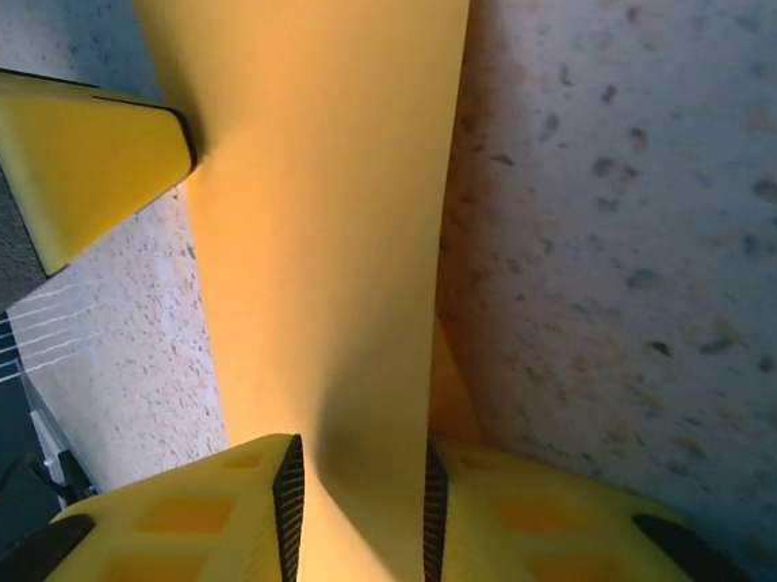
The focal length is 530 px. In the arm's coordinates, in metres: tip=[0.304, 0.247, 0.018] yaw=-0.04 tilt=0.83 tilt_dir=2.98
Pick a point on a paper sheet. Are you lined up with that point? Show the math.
Paper sheet: pixel (309, 48)
Where the gripper would land, going straight down: (387, 440)
Gap right in the picture ~ -0.021 m
Gap up in the picture ~ 0.067 m
Picture right, in the arm's axes = (cos(yaw), sin(yaw)) = (cos(-0.04), sin(-0.04)) = (0.999, -0.040)
Picture up, in the arm's axes = (-sin(yaw), cos(yaw)) = (0.040, 0.999)
Move = gap right * picture right + gap up * picture up = -0.021 * (0.999, -0.040) + 0.067 * (0.040, 0.999) = (-0.018, 0.068) m
Goal = tip + move = (0.304, 0.247) + (-0.018, 0.068) = (0.286, 0.315) m
Length of the move = sqrt((-0.018)**2 + 0.068**2) = 0.070 m
Lined up (within 0.02 m)? 0.070 >= 0.02, so no
